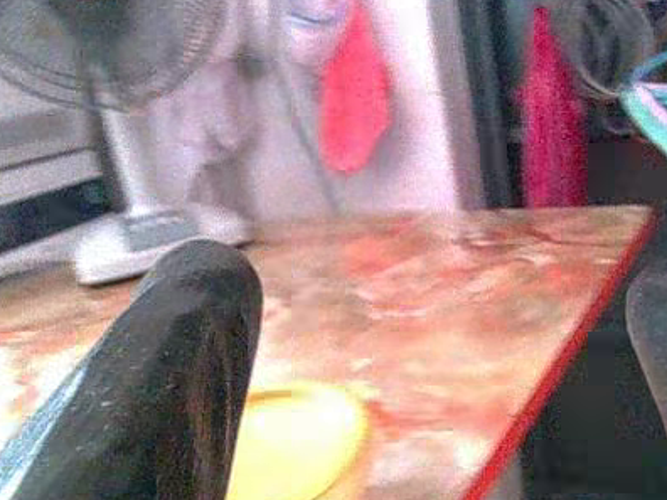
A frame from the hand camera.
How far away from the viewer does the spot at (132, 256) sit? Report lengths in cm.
91.9 centimetres
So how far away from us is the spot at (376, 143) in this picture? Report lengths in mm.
1138 millimetres
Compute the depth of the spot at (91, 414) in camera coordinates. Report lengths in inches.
2.6 inches
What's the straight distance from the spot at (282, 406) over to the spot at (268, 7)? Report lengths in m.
0.898 metres
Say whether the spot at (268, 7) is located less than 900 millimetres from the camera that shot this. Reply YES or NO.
NO
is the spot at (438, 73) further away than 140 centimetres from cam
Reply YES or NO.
NO
